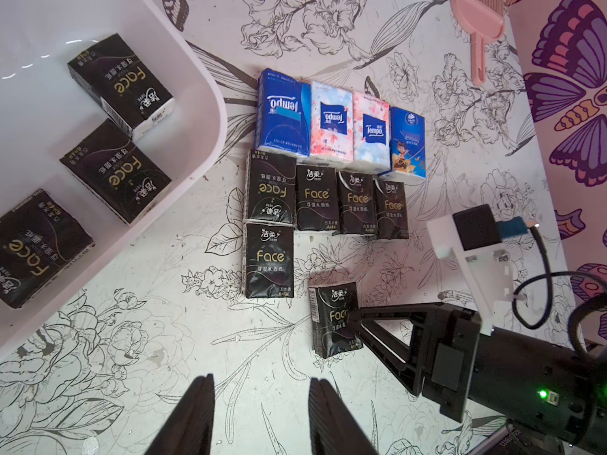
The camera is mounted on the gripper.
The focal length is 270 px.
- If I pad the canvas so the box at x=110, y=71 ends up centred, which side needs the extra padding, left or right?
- Left.
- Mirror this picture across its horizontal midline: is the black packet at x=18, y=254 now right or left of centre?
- Left.
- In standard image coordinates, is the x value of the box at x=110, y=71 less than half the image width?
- Yes.
